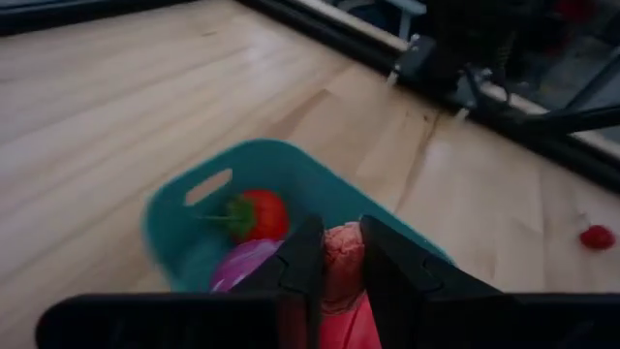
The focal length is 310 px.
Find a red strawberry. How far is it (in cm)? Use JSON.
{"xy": [597, 237], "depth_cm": 30.9}
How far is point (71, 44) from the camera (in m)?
0.309
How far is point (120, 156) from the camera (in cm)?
23.1
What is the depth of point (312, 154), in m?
0.298
